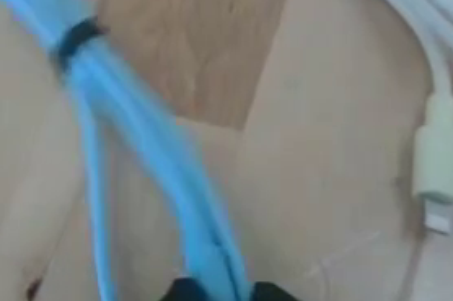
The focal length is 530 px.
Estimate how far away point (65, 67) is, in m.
0.101
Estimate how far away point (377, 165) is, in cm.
9.0
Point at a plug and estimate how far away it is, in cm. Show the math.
Position in the image: (439, 137)
Edge pixels: (437, 95), (437, 231)
Apparent size = 231 - 95 = 136 px
Physical size ≈ 2.4 cm
Depth = focal length · physical size / apparent size = 530 · 2.4 / 136 = 9.4 cm
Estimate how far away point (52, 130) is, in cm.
10.0
